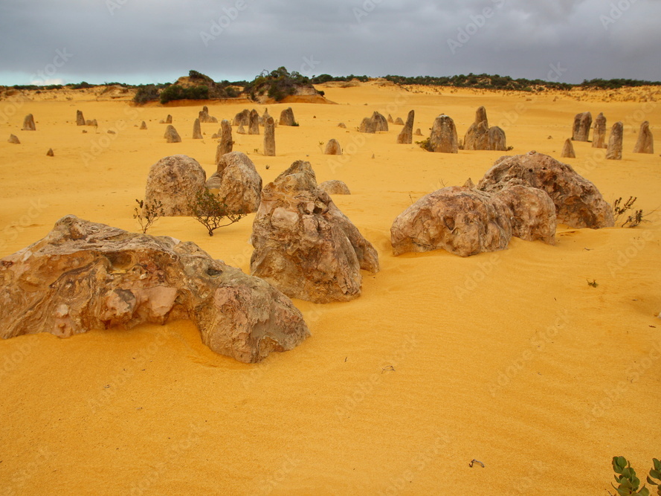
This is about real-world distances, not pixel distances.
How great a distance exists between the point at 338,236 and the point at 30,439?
127 inches

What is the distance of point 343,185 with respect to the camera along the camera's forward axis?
37.4ft

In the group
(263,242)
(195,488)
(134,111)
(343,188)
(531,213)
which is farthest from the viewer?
(134,111)

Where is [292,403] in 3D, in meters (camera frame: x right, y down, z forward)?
(-0.25, 1.03, 3.13)

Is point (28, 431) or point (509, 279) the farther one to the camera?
point (509, 279)

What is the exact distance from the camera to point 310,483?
8.21 ft

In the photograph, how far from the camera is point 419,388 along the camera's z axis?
132 inches

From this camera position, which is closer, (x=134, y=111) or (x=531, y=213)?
(x=531, y=213)

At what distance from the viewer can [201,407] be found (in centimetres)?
304

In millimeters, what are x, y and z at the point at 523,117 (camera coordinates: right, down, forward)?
(15353, -10405, 37985)

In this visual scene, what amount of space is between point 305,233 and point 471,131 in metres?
18.6

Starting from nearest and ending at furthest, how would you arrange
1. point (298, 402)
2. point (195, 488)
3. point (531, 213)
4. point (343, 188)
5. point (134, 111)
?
point (195, 488) < point (298, 402) < point (531, 213) < point (343, 188) < point (134, 111)

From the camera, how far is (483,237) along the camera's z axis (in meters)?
6.03

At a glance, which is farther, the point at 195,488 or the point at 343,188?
the point at 343,188

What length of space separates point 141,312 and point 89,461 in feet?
4.31

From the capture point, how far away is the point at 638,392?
11.0 ft

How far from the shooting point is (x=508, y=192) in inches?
272

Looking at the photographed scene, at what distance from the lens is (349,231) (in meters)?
5.52

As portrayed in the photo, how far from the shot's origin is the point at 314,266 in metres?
4.82

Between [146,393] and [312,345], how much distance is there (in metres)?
1.32

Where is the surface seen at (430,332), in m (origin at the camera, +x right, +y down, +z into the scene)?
(0.86, 0.73, 4.11)

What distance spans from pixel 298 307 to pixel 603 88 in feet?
204

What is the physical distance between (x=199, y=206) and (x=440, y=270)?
475 cm
